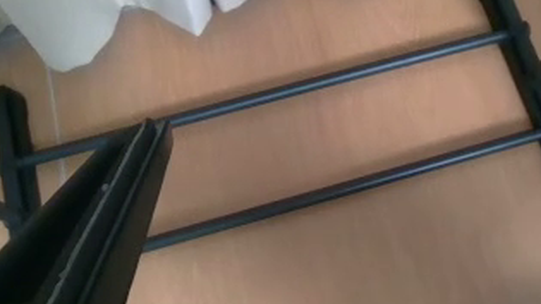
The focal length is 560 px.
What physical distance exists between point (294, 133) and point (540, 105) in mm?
356

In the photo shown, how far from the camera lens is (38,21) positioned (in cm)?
73.3

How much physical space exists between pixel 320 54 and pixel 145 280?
41.1cm

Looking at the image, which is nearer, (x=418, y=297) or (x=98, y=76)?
(x=418, y=297)

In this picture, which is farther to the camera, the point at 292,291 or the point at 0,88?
the point at 0,88

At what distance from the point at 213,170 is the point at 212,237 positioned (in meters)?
0.095

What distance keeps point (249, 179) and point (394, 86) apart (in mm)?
254

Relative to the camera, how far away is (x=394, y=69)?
2.714 ft

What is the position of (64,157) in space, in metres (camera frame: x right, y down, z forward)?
(-0.288, 0.007, 0.827)

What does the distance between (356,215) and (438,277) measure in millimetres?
139

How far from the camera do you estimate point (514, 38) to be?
31.54 inches

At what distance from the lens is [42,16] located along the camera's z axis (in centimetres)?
73.2

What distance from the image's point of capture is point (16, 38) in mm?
900

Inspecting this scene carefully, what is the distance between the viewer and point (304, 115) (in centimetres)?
82.1

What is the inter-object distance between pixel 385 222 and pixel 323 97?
0.679ft

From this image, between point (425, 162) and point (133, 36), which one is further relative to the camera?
point (133, 36)

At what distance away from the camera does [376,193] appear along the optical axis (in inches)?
30.54

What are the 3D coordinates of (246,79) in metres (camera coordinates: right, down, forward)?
(-0.033, -0.108, 0.848)

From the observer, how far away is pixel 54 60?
802 millimetres

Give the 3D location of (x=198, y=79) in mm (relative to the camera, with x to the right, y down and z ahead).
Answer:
(-105, -108, 854)

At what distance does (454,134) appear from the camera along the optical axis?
0.790 metres
